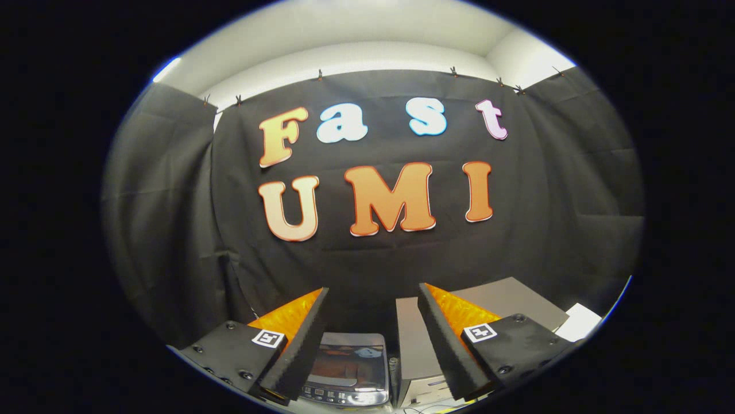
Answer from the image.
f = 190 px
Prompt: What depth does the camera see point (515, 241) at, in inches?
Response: 30.1 inches

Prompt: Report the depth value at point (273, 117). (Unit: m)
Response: 0.741 meters

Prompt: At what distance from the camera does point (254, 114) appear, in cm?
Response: 74.0 centimeters

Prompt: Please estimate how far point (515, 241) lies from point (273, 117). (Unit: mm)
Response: 1491 millimeters

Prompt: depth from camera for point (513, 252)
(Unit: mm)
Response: 768 millimeters

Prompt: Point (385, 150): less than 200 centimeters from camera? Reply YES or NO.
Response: YES

